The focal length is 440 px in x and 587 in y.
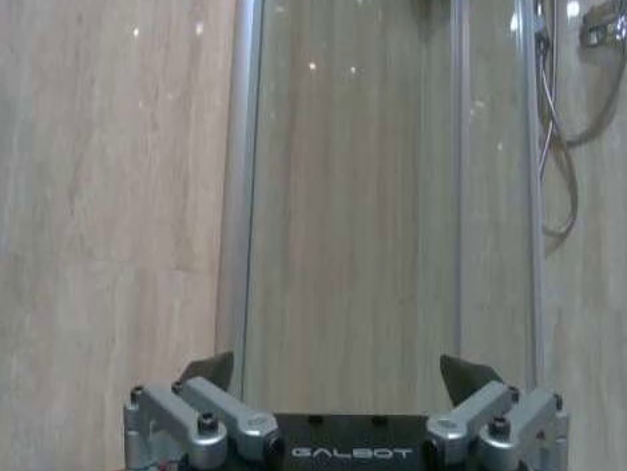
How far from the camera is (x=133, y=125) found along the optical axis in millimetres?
601

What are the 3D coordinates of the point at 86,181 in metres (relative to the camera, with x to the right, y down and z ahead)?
(-0.286, -0.051, 0.548)

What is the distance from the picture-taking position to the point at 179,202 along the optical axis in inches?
25.91

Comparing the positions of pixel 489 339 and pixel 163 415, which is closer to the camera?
pixel 163 415

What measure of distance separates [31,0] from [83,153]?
0.141 metres

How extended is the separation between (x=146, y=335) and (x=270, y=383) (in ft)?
0.643

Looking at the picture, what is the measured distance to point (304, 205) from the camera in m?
0.687

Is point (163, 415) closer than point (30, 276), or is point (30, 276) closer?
point (163, 415)

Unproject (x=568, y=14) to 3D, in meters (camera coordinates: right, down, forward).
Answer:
(0.744, -0.483, 1.234)

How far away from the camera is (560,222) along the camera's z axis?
118.0cm

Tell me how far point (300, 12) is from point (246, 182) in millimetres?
238

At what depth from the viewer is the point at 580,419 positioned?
3.348ft

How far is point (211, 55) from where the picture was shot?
71.3cm

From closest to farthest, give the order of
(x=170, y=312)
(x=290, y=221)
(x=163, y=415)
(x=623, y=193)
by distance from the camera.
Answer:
(x=163, y=415) → (x=170, y=312) → (x=290, y=221) → (x=623, y=193)

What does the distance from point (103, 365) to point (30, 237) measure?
0.489ft

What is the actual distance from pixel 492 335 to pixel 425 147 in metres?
0.201

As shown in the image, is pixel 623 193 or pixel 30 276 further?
pixel 623 193

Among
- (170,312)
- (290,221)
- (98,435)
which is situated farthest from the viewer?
(290,221)

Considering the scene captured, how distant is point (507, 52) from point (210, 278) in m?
0.497

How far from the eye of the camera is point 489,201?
536mm

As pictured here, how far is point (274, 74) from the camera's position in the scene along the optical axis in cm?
75.5

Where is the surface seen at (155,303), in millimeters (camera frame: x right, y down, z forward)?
(-223, 72, 621)

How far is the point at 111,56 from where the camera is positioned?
1.894 feet
